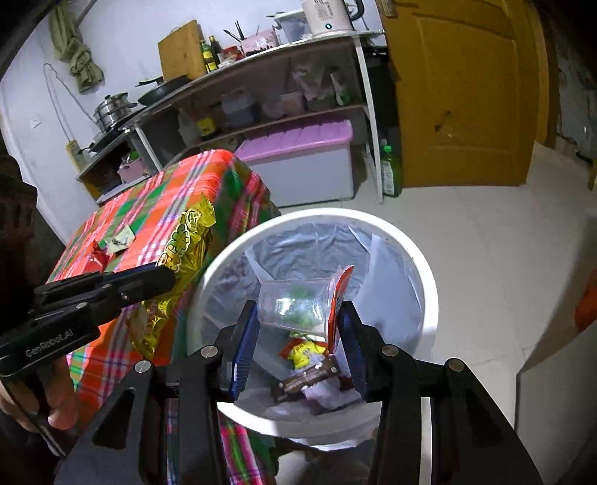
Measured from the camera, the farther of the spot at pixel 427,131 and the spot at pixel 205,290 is the spot at pixel 427,131.
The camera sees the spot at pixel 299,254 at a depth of 31.6 cm.
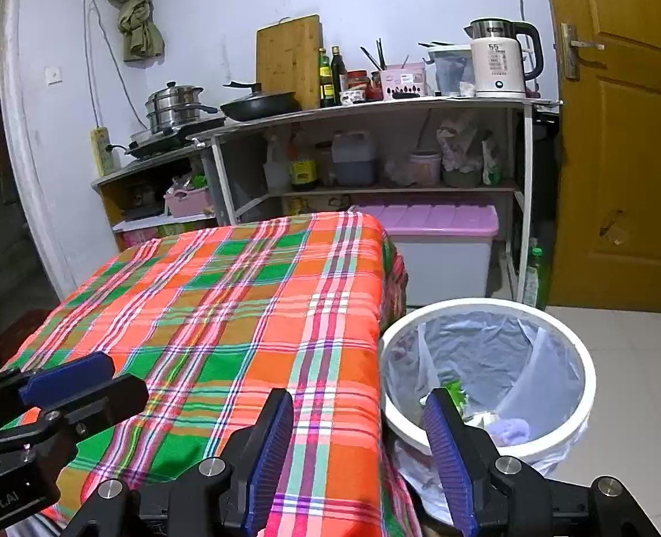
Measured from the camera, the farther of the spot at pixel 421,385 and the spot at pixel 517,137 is the spot at pixel 517,137.
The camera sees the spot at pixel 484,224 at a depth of 103.4 cm.
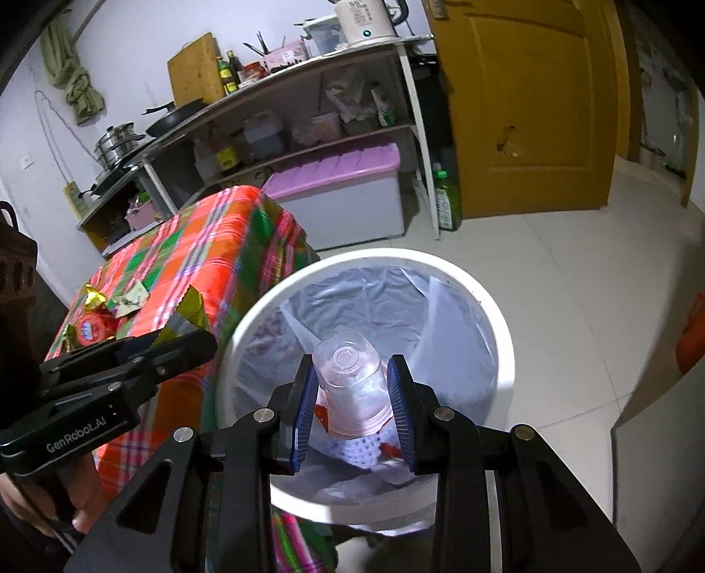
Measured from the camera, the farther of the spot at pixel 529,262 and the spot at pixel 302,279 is the spot at pixel 529,262.
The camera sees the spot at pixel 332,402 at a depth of 12.6 cm.
